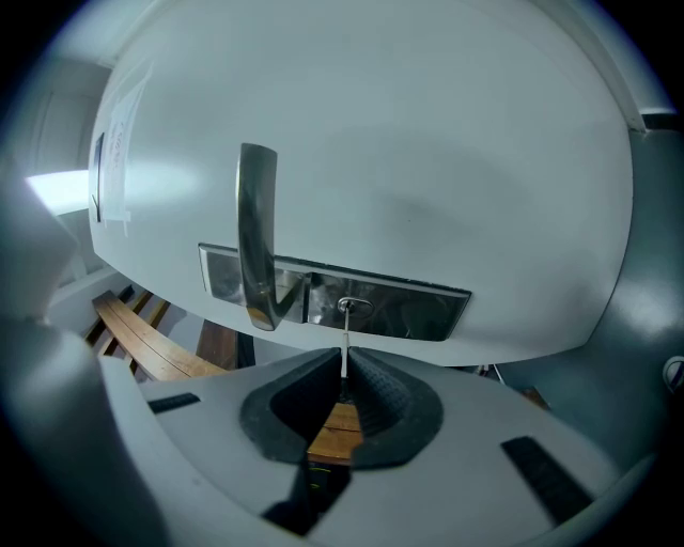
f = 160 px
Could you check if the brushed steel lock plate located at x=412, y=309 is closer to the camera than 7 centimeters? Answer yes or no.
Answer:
no
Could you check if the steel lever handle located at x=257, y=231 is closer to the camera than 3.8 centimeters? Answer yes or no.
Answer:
no
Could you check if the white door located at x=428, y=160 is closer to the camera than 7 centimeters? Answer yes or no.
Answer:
no
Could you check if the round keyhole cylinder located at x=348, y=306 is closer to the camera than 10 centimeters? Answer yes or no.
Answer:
no
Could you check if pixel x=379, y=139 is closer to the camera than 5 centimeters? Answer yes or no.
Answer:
no
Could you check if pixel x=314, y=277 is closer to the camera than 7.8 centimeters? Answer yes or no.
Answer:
no
